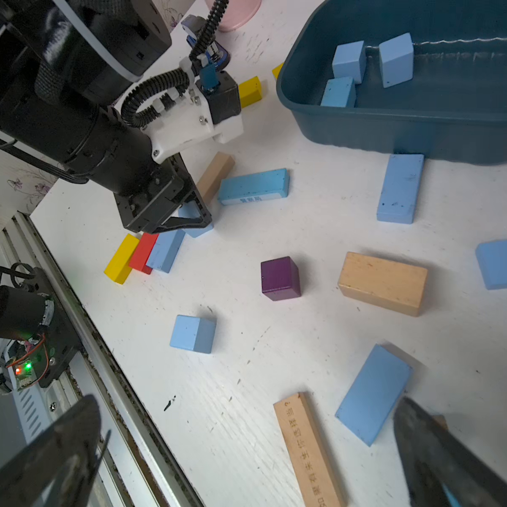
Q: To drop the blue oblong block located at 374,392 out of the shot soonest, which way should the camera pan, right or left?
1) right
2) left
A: 2
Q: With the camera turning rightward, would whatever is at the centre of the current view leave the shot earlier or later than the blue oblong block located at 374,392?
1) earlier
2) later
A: 1
